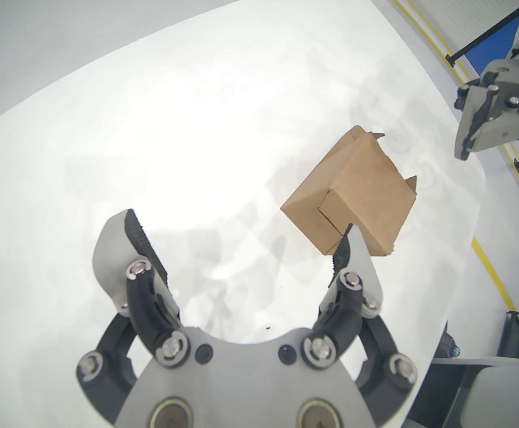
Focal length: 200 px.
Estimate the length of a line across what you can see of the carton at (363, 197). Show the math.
Physical span ≈ 11.3 cm
Endpoints: (318, 249), (393, 164)
Span in pixels = sqrt((393 - 318)^2 + (249 - 164)^2) = 113 px
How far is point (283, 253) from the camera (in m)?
0.216
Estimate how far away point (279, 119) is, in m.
0.243
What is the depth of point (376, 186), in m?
0.166
